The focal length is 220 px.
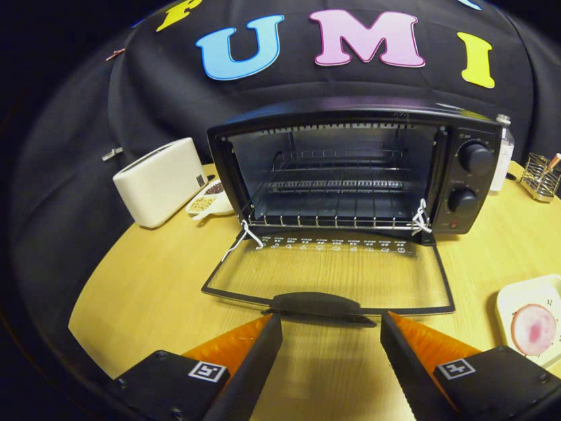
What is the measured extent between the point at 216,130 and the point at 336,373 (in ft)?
0.992

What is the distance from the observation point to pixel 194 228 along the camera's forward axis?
1.276 ft

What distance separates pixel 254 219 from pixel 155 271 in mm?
206

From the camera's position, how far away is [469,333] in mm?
126

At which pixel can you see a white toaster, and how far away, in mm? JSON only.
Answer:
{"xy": [158, 180], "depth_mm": 406}

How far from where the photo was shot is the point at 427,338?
3.14 inches

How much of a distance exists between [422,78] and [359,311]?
73.4cm

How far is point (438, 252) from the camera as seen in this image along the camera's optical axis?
235 mm

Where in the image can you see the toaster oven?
[357, 174]

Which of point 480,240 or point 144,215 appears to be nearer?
point 480,240

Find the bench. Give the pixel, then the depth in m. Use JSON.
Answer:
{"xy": [161, 275], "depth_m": 0.305}

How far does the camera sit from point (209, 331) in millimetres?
207

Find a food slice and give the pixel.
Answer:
(533, 329)

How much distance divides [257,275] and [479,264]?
29.8cm

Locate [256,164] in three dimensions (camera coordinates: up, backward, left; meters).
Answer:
(0.074, -0.302, 0.035)

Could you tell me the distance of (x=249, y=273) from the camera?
0.277 m

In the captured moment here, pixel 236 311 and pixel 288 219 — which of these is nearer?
pixel 236 311

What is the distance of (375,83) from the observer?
0.516 m

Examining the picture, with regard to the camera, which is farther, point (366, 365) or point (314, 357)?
point (314, 357)

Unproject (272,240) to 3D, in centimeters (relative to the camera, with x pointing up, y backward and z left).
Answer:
(-5.0, -32.3, 1.3)

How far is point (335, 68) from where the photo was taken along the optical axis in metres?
0.516
